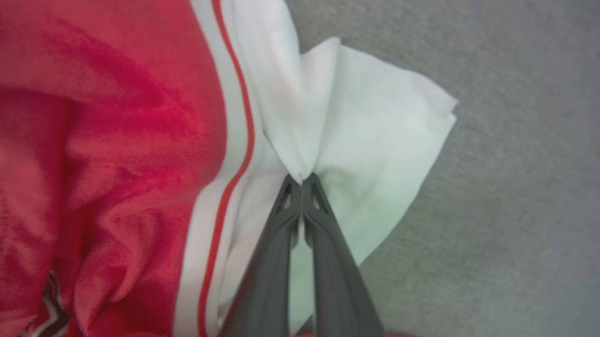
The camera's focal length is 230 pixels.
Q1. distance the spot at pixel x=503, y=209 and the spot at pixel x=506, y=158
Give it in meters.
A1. around 0.023 m

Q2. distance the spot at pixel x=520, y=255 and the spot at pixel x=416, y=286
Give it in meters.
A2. around 0.056 m

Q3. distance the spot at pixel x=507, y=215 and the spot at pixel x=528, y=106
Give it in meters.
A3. around 0.047 m

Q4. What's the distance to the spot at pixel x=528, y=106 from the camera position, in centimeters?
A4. around 8.8 cm

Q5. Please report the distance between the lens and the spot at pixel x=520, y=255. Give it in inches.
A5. around 4.2 in

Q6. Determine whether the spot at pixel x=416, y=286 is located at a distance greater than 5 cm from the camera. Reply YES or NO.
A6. YES

